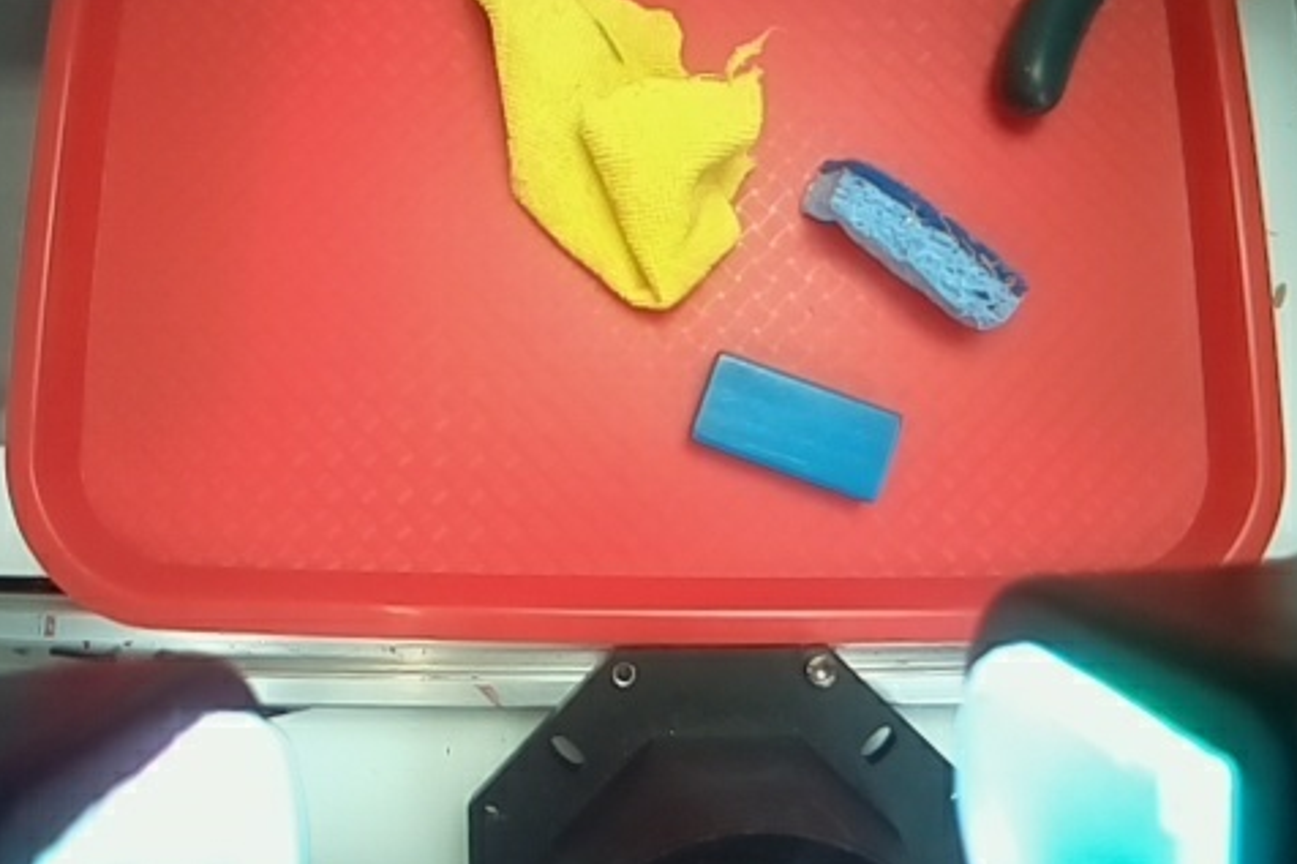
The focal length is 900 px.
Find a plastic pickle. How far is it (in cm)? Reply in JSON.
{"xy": [1055, 20], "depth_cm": 29.1}
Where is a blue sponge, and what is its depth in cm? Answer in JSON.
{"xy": [914, 246], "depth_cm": 27.6}
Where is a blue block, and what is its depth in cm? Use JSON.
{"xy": [791, 426], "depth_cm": 27.6}
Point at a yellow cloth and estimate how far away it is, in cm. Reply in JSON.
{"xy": [606, 134], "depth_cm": 26.5}
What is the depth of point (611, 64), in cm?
27.6
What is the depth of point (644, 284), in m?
0.281
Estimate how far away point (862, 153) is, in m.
0.299
